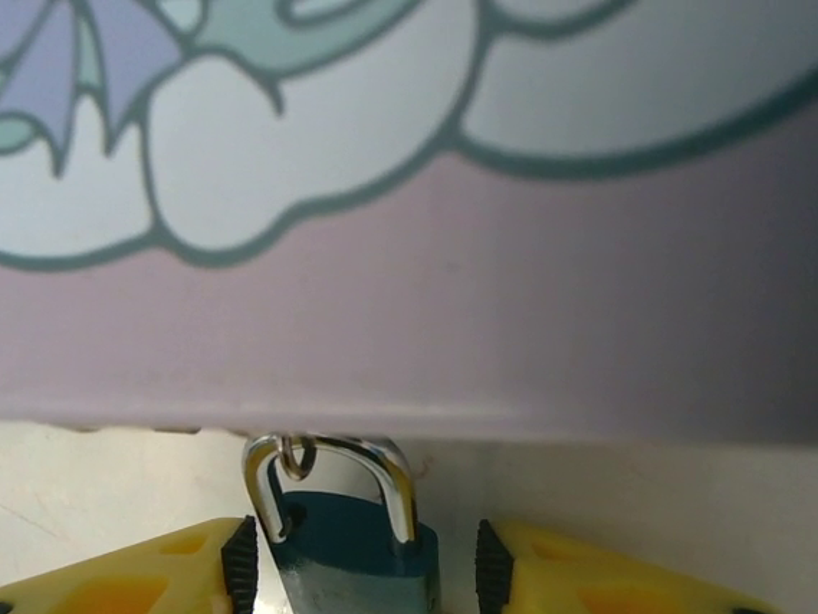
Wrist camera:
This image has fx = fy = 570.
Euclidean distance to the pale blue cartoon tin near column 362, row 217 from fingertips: 7 centimetres
